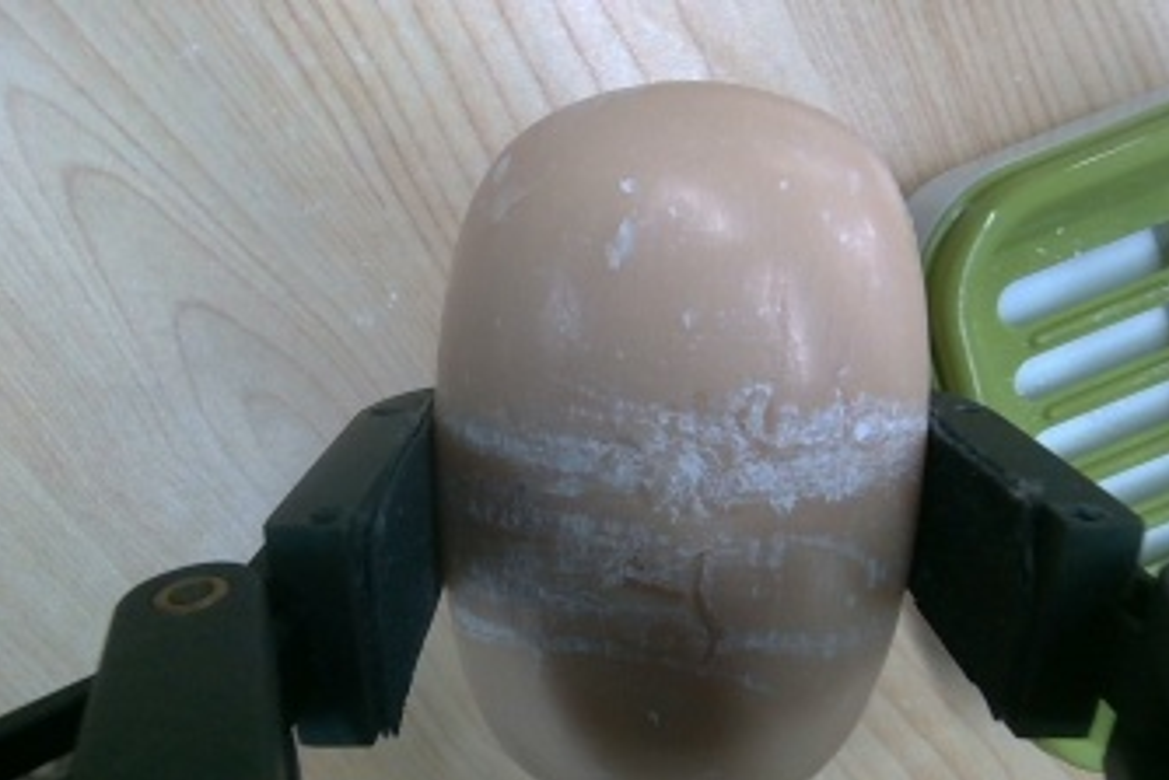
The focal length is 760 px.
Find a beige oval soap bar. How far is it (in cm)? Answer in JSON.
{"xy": [680, 379], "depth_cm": 6.5}
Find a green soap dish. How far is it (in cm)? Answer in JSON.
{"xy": [1142, 250], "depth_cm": 15.6}
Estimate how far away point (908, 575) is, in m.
0.08
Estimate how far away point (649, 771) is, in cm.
7.8
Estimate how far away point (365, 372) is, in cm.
15.3
